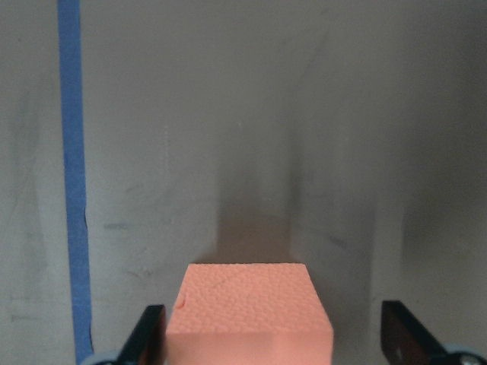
### whats the distance to the orange block from the gripper fingers
A: 51 millimetres B: 17 millimetres C: 25 millimetres D: 35 millimetres
D

